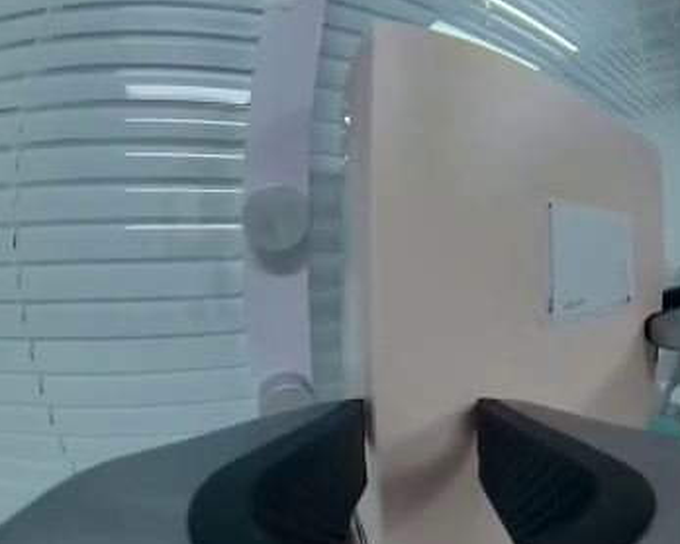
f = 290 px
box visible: yes
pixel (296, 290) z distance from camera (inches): 6
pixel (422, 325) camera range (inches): 4
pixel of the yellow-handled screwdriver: not visible
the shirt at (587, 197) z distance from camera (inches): not visible
